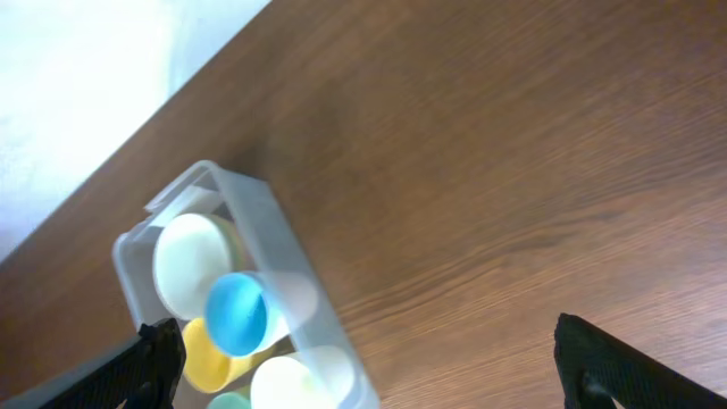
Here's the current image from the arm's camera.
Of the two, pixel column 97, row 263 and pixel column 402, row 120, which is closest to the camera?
pixel column 402, row 120
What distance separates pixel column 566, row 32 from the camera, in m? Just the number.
0.330
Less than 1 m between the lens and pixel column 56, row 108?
Yes.
